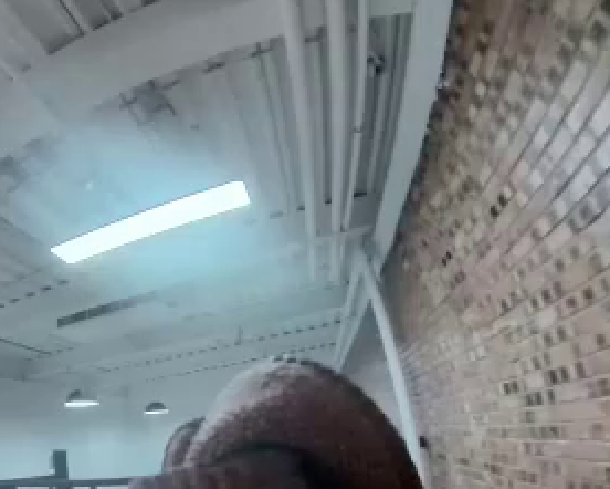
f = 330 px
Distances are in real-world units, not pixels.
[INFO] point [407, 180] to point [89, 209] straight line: 2.17 metres
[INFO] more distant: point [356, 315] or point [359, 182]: point [356, 315]
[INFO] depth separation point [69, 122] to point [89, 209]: 0.59 metres
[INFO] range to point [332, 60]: 1.47 metres
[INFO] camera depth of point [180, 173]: 2.27 metres
